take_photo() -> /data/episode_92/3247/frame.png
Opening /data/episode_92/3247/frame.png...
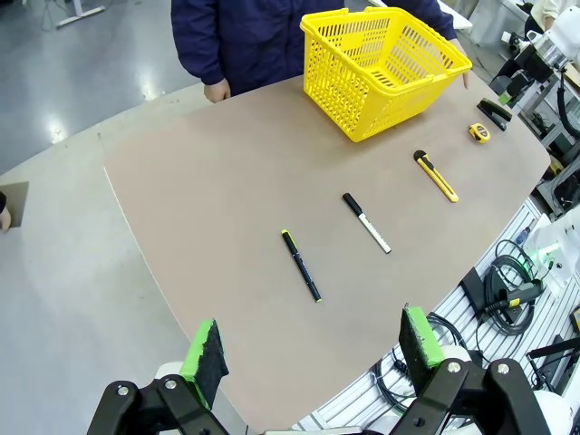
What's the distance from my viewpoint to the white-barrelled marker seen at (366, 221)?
About 59.4 centimetres
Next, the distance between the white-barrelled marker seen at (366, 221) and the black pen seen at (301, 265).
About 15.4 centimetres
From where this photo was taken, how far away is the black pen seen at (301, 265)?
About 53.3 centimetres
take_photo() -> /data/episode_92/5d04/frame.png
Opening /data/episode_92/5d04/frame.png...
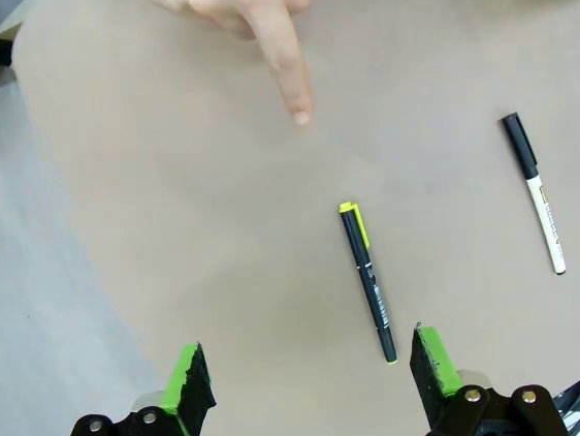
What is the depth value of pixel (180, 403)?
About 10.3 centimetres
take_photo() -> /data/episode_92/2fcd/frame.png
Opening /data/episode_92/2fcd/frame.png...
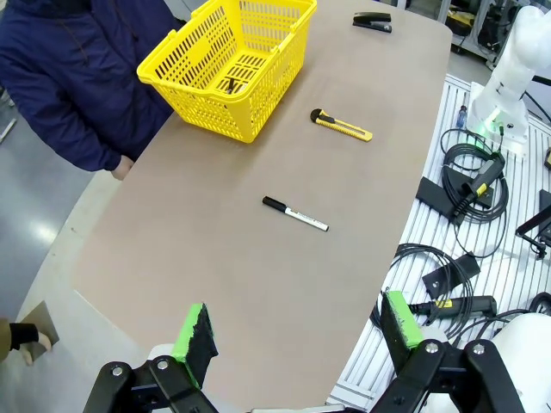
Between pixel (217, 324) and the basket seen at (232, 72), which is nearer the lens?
Pixel (217, 324)
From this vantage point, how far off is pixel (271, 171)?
About 63.4 centimetres
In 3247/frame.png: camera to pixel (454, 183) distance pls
About 69.2 centimetres
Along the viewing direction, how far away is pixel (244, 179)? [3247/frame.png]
About 59.6 centimetres
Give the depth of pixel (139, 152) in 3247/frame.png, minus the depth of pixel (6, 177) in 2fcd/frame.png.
-134.5 centimetres
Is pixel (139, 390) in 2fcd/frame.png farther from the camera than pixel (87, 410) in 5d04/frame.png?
No
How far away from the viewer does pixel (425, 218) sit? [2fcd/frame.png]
About 71.1 centimetres
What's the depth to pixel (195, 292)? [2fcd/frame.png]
About 55.3 centimetres
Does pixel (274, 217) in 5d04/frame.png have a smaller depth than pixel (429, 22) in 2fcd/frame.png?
Yes
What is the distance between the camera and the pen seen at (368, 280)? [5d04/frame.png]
About 27.0 centimetres
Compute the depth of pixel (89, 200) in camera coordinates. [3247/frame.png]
About 140.6 centimetres
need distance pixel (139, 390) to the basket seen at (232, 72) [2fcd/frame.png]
About 79.2 centimetres
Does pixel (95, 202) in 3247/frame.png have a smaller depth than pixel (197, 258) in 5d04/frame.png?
No
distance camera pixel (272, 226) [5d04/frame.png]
About 28.3 centimetres
